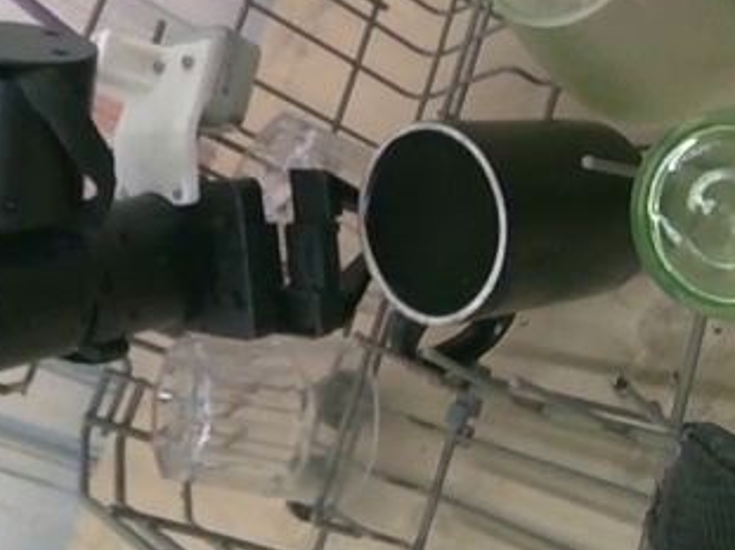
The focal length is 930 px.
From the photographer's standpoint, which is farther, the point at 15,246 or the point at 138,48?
the point at 138,48

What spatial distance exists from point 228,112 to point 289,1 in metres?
0.505

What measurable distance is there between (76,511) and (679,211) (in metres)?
0.710

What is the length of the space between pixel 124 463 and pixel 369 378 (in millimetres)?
321

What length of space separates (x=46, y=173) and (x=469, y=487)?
0.277 metres

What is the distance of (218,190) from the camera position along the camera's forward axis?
363 millimetres

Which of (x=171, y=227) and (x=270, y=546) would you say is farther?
(x=270, y=546)

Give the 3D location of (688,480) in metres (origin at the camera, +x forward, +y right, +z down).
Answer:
(0.096, 0.030, 0.019)

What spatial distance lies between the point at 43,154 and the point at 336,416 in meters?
0.238

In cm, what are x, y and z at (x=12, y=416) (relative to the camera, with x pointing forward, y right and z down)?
(81.6, -31.5, 12.7)

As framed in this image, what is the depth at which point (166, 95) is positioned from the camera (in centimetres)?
37.9

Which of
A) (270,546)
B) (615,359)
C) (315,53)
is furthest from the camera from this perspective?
(315,53)

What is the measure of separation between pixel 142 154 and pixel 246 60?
6.0cm

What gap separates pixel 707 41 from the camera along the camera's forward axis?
0.360 metres

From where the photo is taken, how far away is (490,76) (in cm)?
58.0

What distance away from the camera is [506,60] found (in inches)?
22.65

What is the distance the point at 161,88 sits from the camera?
0.382 meters

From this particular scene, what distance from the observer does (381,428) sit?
543mm

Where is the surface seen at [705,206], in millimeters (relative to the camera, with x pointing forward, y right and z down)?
(289, 99, -21)

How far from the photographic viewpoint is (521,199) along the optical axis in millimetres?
348

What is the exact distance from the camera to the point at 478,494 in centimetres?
47.7

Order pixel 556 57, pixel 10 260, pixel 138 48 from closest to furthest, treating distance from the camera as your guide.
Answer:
pixel 10 260
pixel 556 57
pixel 138 48

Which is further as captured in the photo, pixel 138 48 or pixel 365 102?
pixel 365 102
